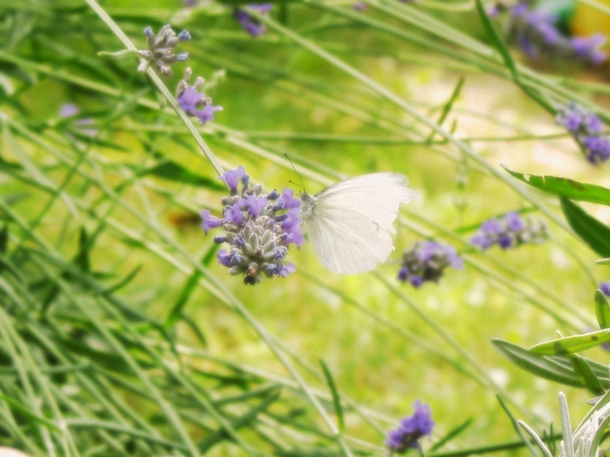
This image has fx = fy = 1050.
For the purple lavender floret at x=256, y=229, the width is 26 millimeters.
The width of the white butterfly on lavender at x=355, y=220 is 26 millimeters.
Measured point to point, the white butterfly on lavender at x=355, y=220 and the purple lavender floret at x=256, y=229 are 67 millimeters apart.
